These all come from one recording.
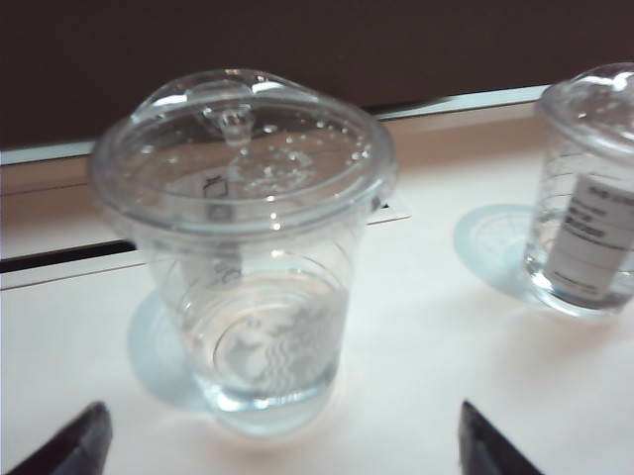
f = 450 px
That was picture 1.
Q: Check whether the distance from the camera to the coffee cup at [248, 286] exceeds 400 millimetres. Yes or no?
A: No.
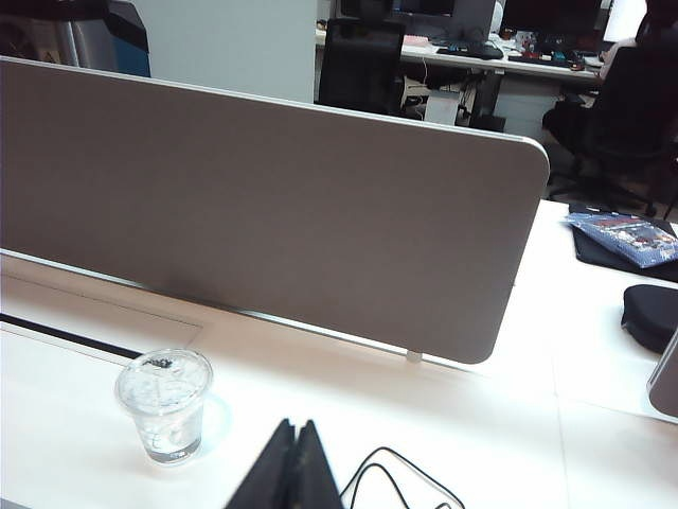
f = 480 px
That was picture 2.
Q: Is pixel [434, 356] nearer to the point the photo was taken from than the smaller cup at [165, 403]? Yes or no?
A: No.
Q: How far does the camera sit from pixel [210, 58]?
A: That's 2105 millimetres.
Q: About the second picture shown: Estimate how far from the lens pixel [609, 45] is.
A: About 3356 millimetres.
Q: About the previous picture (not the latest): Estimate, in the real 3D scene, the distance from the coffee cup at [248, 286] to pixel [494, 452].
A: Estimated: 212 millimetres.
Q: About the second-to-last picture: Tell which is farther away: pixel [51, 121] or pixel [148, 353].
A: Looks like pixel [51, 121].
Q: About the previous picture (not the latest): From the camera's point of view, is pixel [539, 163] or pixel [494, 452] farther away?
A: My answer is pixel [539, 163].
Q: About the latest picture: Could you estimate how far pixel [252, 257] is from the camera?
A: Approximately 694 millimetres.
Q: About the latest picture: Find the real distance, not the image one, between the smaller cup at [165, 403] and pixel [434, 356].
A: The distance is about 396 millimetres.
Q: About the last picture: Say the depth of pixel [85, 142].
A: Depth: 673 millimetres.
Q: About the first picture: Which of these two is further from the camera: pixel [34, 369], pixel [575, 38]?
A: Probably pixel [575, 38].
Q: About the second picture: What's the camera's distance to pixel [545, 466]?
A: Approximately 578 millimetres.
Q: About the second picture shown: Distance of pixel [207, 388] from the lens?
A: The depth is 506 millimetres.
